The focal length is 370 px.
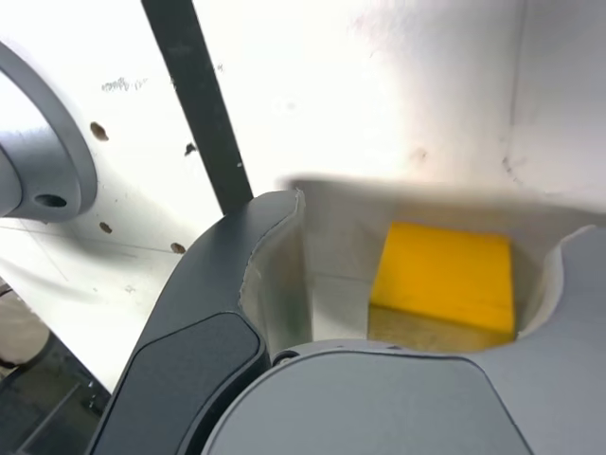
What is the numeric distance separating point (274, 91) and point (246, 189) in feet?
0.150

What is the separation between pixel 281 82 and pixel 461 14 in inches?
2.16

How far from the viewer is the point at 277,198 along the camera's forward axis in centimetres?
11.2

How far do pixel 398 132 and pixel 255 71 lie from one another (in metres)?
0.051

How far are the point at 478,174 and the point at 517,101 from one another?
0.024m

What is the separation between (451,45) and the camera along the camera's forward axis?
0.097 metres

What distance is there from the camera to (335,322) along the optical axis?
19.2 cm

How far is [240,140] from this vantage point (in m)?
0.141

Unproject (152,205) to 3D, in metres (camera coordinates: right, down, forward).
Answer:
(-0.074, -0.012, 0.186)

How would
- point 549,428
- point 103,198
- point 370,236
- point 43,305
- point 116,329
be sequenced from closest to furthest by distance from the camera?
point 549,428
point 370,236
point 103,198
point 116,329
point 43,305

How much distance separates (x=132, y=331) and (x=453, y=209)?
27.8 centimetres

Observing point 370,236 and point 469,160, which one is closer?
point 469,160

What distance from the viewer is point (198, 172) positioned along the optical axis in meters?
0.160

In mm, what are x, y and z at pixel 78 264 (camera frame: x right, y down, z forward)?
(-159, 26, 262)

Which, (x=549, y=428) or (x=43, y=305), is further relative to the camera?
(x=43, y=305)

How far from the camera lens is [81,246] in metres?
0.243

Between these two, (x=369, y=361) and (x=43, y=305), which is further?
(x=43, y=305)

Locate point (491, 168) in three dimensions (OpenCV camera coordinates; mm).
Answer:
(59, -18, 113)

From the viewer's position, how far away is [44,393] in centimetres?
124.3

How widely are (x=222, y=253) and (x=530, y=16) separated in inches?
3.66

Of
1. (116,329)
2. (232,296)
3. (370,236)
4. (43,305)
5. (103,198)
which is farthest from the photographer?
(43,305)

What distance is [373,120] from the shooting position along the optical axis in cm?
11.7

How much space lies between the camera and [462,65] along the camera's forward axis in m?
0.099
